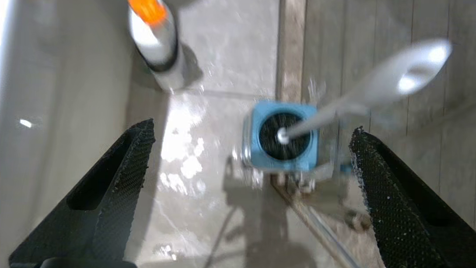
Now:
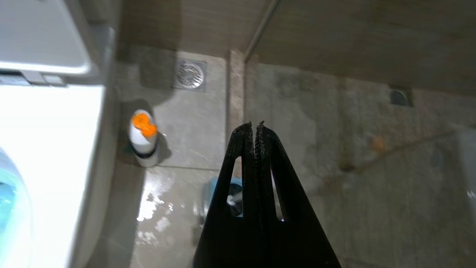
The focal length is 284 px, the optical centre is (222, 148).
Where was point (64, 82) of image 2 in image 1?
out of view
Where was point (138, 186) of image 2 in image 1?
[160, 117]
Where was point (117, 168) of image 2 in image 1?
[132, 93]
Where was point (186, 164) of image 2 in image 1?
[222, 89]
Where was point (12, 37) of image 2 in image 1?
out of view
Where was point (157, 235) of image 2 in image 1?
[184, 179]
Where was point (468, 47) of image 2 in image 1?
out of view
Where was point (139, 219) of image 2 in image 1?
[161, 157]
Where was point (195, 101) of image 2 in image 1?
[236, 1]
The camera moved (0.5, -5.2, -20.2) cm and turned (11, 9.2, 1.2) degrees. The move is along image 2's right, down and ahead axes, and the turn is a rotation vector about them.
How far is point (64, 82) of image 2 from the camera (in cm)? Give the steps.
Same point in image 1: out of view, so can't triangulate
Estimated depth: about 36.1 cm
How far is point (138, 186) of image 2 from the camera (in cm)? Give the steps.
Same point in image 1: (160, 117)
Lens distortion: small
Without the rotation = (160, 117) rotated by (-11, -9.2, -1.2) degrees = (110, 174)
Parallax in x = 110 - 138 = -28 px
Pixels from centre = 110 - 222 = -112 px
Depth = (focal length * move right - pixels from centre * move ahead) / parallax = (284 * 0.5 - (-112) * (-20.2)) / (-28) = (142 - 2262.4) / (-28) = -2120.4 / (-28) = 75.7 cm
